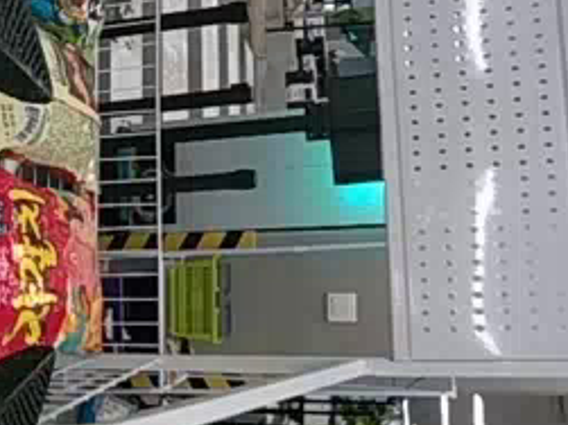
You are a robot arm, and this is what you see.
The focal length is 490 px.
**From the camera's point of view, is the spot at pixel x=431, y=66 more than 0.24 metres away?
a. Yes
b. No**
a

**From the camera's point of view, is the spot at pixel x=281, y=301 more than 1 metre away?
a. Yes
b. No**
a

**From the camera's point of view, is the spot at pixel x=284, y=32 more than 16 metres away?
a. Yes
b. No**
b

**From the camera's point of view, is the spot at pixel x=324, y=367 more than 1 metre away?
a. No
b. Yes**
a

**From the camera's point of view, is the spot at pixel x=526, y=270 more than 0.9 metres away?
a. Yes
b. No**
b

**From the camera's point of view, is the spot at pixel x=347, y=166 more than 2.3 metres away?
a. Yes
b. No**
b

